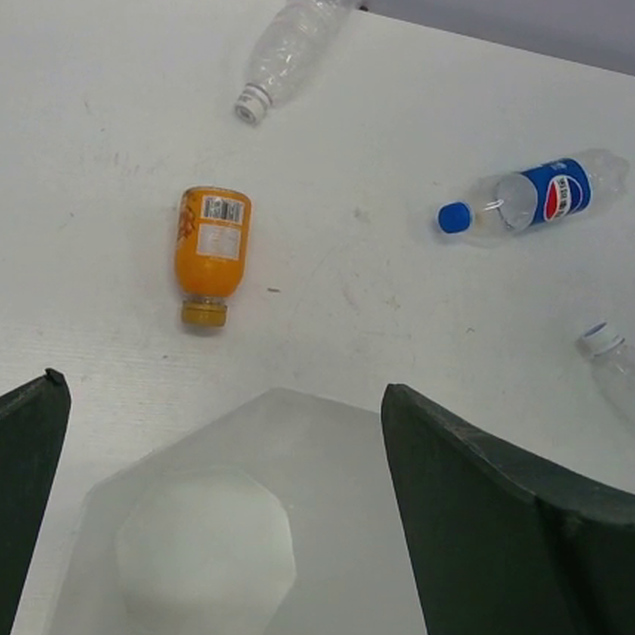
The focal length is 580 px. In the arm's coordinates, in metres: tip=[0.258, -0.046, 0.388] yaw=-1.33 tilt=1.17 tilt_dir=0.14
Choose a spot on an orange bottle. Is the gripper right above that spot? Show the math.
Orange bottle: pixel (211, 242)
Going straight down, the gripper lands at: (140, 459)
Error right in the image ≈ 0.045 m
Error up in the image ≈ 0.176 m
Image right, in the arm's axes = (cos(yaw), sin(yaw)) = (cos(-1.33), sin(-1.33)) = (0.238, -0.971)
Image up, in the arm's axes = (-sin(yaw), cos(yaw)) = (0.971, 0.238)
Move = error right * image right + error up * image up = 0.045 * (0.238, -0.971) + 0.176 * (0.971, 0.238) = (0.182, -0.002) m
New position = tip + move = (0.258, -0.046) + (0.182, -0.002) = (0.440, -0.048) m
Distance to move = sqrt(0.182^2 + (-0.002)^2) = 0.182 m
Lined up (within 0.02 m)? 0.182 >= 0.02, so no
